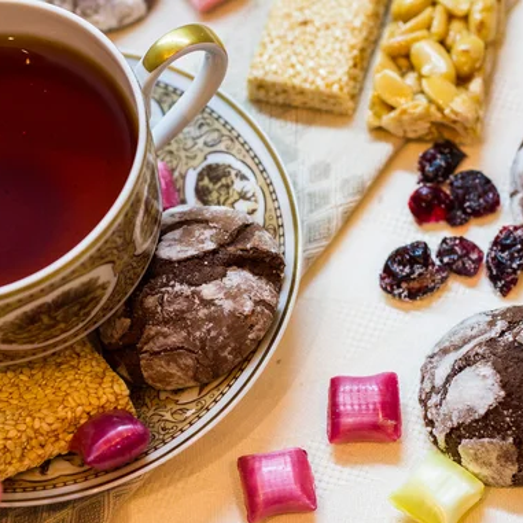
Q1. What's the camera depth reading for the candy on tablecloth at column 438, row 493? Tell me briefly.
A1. 33.5 cm or so.

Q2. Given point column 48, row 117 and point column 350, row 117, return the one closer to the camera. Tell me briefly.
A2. Point column 48, row 117 is closer to the camera.

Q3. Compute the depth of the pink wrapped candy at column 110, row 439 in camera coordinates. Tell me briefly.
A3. That's 32.2 cm.

